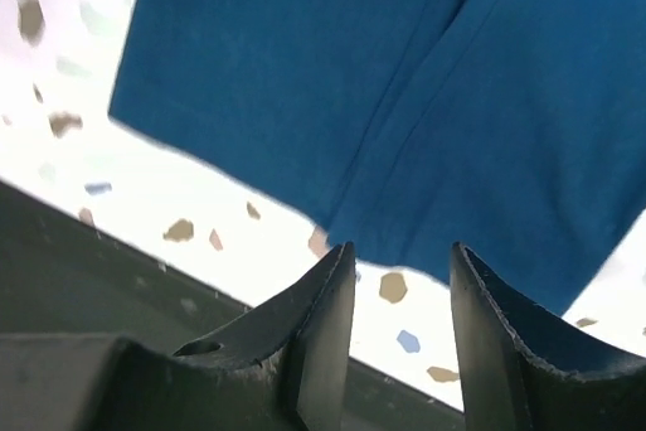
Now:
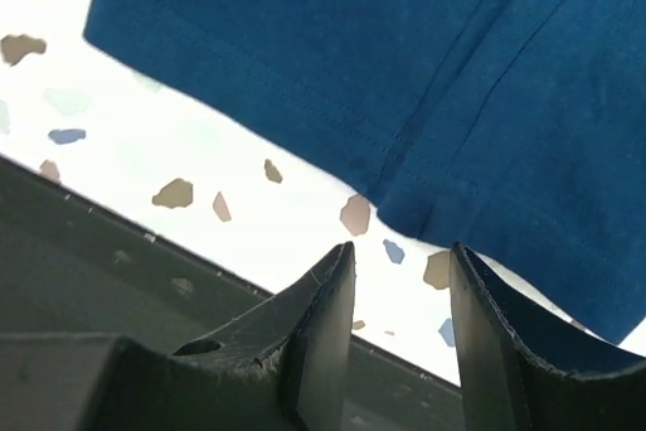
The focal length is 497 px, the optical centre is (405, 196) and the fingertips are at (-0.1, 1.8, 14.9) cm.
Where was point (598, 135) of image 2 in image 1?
[500, 172]
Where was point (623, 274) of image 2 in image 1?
[533, 287]
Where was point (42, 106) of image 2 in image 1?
[80, 166]
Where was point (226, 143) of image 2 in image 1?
[216, 189]
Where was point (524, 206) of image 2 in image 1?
[446, 232]
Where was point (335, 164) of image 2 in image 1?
[298, 202]
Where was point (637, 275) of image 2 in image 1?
[545, 288]
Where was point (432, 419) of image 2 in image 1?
[399, 418]
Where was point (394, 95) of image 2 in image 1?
[336, 148]
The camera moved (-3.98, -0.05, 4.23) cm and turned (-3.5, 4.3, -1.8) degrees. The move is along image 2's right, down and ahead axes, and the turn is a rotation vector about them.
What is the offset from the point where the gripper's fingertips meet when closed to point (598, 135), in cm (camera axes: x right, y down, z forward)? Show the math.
Same point in image 1: (500, 172)
Lens distortion: small
Without the rotation = (500, 172) rotated by (3.5, -4.3, 1.8) degrees = (463, 144)
Parallax in x = 463 - 598 = -135 px
Pixels from centre = 463 - 405 = 58 px
Depth = (focal length · move right - pixels from centre · move ahead) / parallax = (497 · (-3.98) - 58 · 4.23) / (-135) = (-1978.06 - 245.34) / (-135) = -2223.4 / (-135) = 16.5 cm
Right of the camera = (x - centre x) · depth / focal length = (598 - 405) · 16.5 / 497 = 6.4 cm
Down from the camera = (y - centre y) · depth / focal length = (135 - 196) · 16.5 / 497 = -2.0 cm
Offset = (right, down, depth) - fingertips = (6.4, -2.0, 16.5) - (-0.1, 1.8, 14.9) = (6.5, -3.8, 1.6) cm
Between the fingers? no
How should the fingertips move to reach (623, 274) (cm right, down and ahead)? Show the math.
Same point in image 1: (533, 287)
Lens distortion: small
Without the rotation = (533, 287) rotated by (3.5, -4.3, 1.8) degrees = (491, 258)
Parallax in x = 491 - 623 = -132 px
Pixels from centre = 491 - 405 = 86 px
Depth = (focal length · move right - pixels from centre · move ahead) / parallax = (497 · (-3.98) - 86 · 4.23) / (-132) = (-1978.06 - 363.78) / (-132) = -2341.84 / (-132) = 17.7 cm
Right of the camera = (x - centre x) · depth / focal length = (623 - 405) · 17.7 / 497 = 7.8 cm
Down from the camera = (y - centre y) · depth / focal length = (274 - 196) · 17.7 / 497 = 2.8 cm
Offset = (right, down, depth) - fingertips = (7.8, 2.8, 17.7) - (-0.1, 1.8, 14.9) = (7.9, 1.0, 2.8) cm
Between the fingers? no
